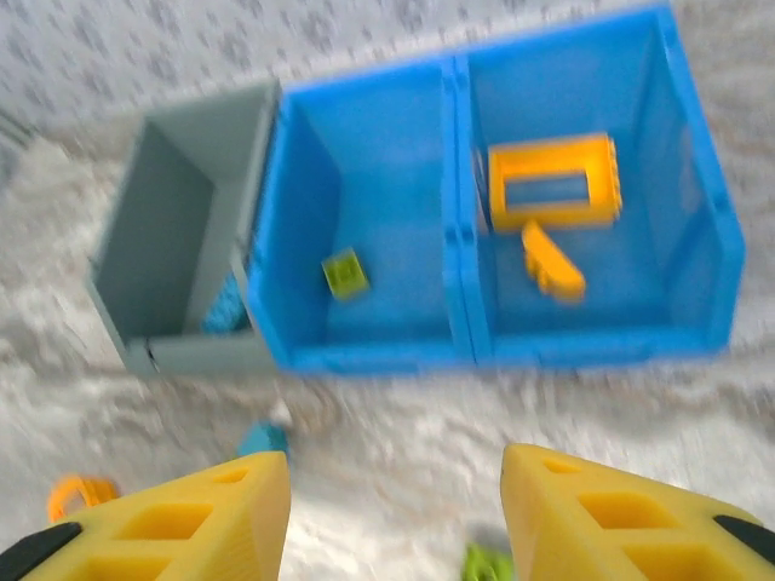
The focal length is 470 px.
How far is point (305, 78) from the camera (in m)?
0.609
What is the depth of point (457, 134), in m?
0.335
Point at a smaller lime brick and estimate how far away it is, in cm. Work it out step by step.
Location: (345, 277)
Endpoints: (335, 255), (354, 296)
Size in pixels = √((354 - 335)² + (296 - 255)²) = 45 px
Real size ≈ 4.0 cm
Depth = focal length × real size / size in pixels = 470 × 4.0 / 45 = 41.8 cm
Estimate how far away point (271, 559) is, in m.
0.082
